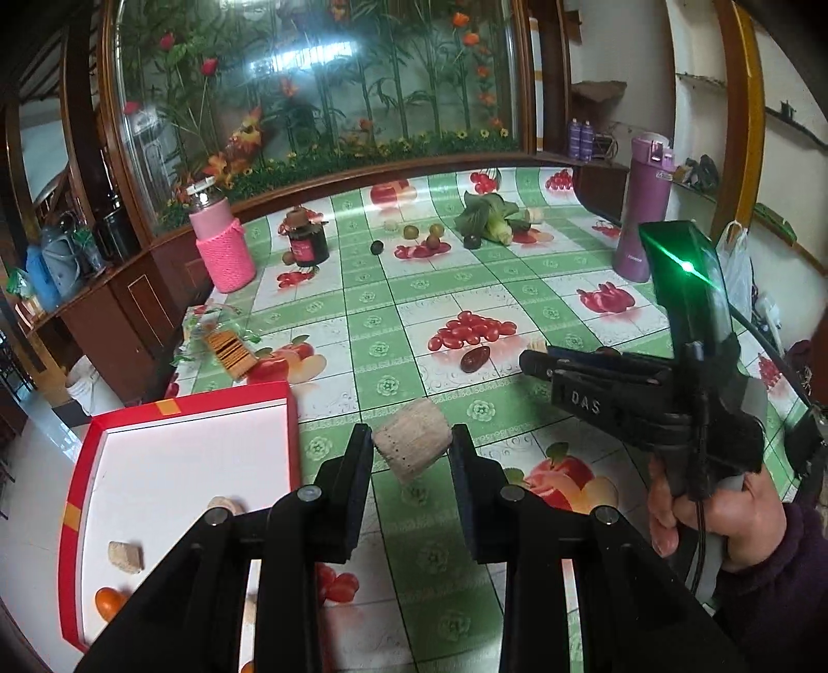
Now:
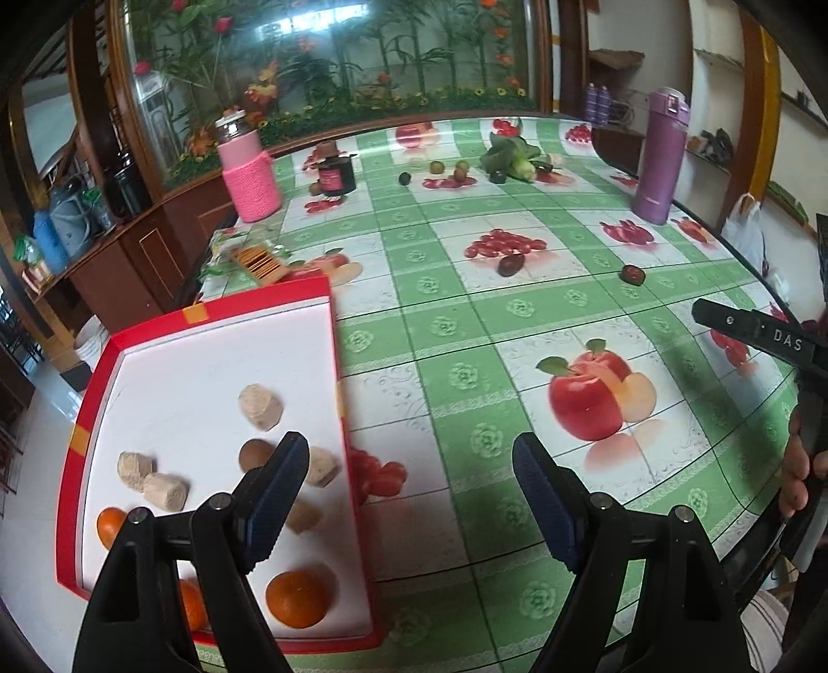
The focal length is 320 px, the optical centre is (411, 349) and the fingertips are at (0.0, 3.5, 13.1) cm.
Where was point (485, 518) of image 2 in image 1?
[429, 627]
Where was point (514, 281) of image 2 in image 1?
[477, 378]
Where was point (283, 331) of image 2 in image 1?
[247, 433]
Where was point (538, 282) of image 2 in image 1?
[502, 378]
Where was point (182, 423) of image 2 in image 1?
[162, 516]
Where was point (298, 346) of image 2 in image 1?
[261, 451]
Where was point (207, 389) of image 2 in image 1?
[181, 486]
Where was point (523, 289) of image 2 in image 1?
[486, 386]
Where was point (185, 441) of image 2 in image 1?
[165, 535]
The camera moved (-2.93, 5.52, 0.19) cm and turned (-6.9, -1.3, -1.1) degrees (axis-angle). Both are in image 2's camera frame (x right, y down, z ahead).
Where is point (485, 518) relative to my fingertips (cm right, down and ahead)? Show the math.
Match in image 1: (429, 627)
Lens distortion: too large to triangulate
Depth by eye ≈ 15.2 cm
Right of the camera ≈ 4.0 cm
Down from the camera ≈ 9.1 cm
Offset = (right, down, depth) - fingertips = (4.0, 9.1, 15.2) - (0.0, 3.5, 13.1) = (4.0, 5.6, 2.1) cm
Between the fingers? no
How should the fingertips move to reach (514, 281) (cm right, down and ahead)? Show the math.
Match in image 1: (477, 378)
Lens distortion: too large to triangulate
Depth by eye ≈ 27.7 cm
Right of the camera ≈ 9.5 cm
Down from the camera ≈ -6.3 cm
Offset = (right, down, depth) - fingertips = (9.5, -6.3, 27.7) - (0.0, 3.5, 13.1) = (9.5, -9.8, 14.6) cm
Between the fingers? no
